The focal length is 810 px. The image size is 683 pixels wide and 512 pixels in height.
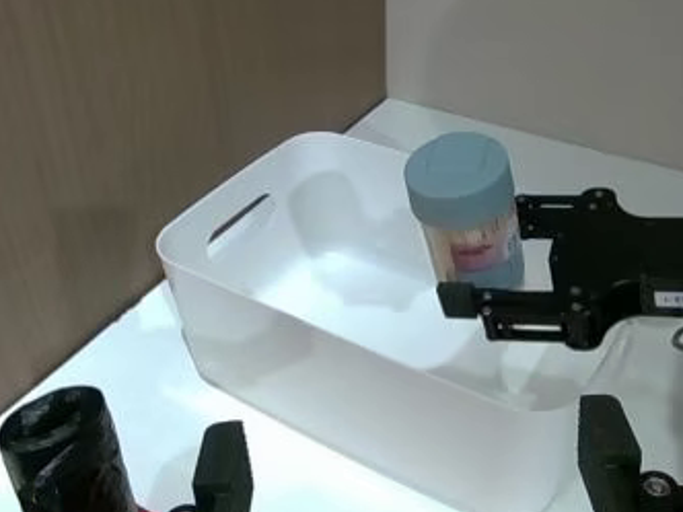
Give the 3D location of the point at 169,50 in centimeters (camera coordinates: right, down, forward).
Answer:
(-13.3, -16.0, 62.3)

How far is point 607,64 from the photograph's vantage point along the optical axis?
78.0 cm

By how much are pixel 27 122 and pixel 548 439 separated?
0.379 metres

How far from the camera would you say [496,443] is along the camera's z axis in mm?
448

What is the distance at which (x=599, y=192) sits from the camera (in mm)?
410

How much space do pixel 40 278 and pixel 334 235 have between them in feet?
0.788

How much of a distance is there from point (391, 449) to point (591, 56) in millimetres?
471

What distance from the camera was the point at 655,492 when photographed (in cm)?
16.0

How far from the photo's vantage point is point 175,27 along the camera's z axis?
2.036 feet

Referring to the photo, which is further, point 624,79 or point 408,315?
point 624,79

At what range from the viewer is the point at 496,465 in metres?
0.461

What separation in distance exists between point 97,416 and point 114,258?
291 mm

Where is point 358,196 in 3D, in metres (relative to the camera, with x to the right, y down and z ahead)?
(0.015, -0.050, 0.674)

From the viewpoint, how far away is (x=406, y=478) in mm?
524

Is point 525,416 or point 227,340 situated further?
point 227,340

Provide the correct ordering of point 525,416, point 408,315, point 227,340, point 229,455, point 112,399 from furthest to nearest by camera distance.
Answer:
point 408,315 → point 112,399 → point 227,340 → point 525,416 → point 229,455

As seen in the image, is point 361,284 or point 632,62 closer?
point 361,284

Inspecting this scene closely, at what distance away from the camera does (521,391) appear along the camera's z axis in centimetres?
59.2

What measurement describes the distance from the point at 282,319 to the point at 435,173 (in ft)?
0.528

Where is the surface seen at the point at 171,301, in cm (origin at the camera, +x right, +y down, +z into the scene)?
(-13.9, 3.6, 68.5)

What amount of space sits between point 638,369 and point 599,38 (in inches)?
13.50

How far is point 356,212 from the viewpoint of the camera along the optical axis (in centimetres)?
68.6

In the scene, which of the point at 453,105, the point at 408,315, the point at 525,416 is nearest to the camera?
the point at 525,416
